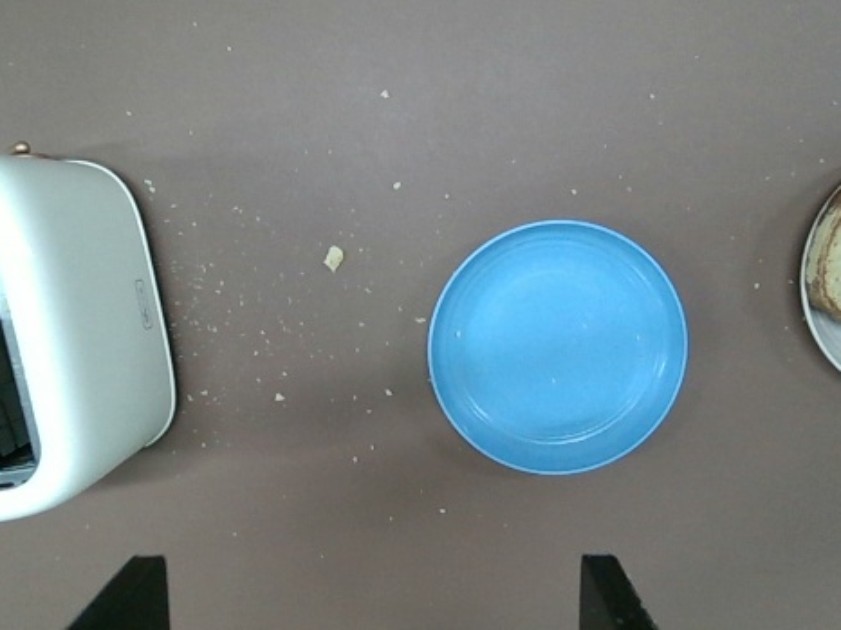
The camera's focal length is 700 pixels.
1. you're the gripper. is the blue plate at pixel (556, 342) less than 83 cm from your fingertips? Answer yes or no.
yes
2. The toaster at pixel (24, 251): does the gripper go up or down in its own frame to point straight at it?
up
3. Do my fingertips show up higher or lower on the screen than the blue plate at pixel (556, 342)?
lower
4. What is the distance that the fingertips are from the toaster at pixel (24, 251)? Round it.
33 cm
